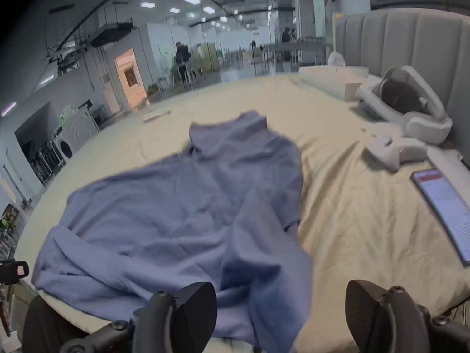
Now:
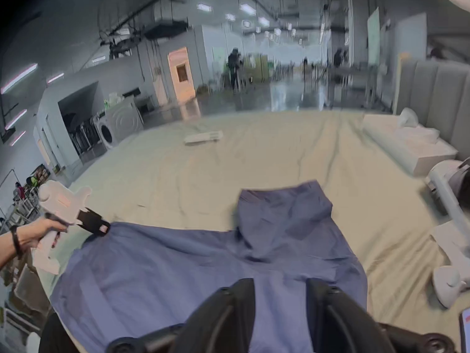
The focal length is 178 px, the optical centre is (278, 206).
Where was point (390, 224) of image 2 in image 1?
[320, 124]
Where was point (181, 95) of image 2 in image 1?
[132, 99]
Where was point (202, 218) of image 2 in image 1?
[161, 153]
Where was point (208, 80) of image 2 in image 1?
[157, 79]
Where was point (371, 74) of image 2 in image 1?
[319, 46]
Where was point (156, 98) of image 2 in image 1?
[108, 106]
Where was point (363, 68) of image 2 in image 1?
[308, 39]
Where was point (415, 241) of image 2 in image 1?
[347, 131]
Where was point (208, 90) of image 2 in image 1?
[159, 89]
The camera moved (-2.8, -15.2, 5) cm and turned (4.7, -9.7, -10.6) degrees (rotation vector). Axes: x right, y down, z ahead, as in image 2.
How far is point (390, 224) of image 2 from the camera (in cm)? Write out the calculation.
In image 1: (320, 124)
Lens distortion: too large to triangulate
Estimated depth ~ 27.9 cm
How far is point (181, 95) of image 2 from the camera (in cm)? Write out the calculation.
In image 1: (132, 99)
Lens distortion: too large to triangulate
Estimated depth ~ 558.6 cm
